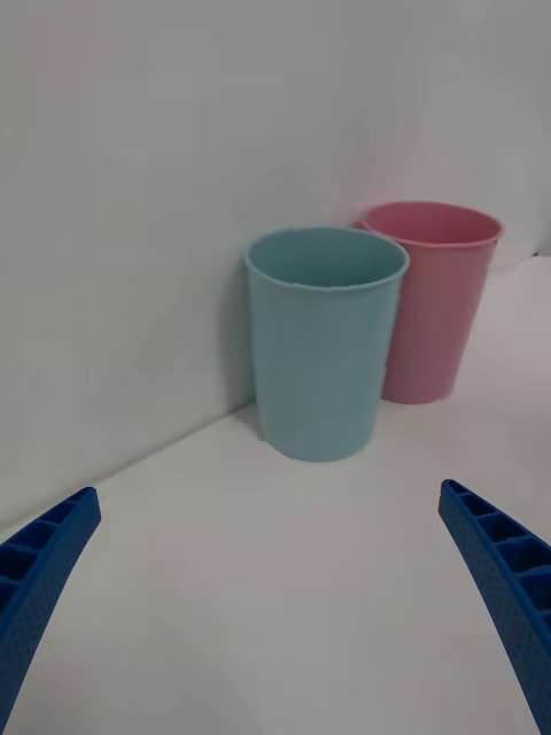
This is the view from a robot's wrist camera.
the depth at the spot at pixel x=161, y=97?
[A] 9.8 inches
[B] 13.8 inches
[B] 13.8 inches
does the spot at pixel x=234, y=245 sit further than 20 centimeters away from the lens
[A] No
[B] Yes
[B] Yes
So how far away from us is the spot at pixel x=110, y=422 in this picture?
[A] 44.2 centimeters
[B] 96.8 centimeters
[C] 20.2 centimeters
[A] 44.2 centimeters
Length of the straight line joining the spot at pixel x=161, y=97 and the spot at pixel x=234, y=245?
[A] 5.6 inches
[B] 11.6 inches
[A] 5.6 inches
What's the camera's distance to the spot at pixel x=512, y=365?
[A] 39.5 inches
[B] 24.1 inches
[B] 24.1 inches
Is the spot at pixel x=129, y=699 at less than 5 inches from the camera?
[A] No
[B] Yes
[A] No
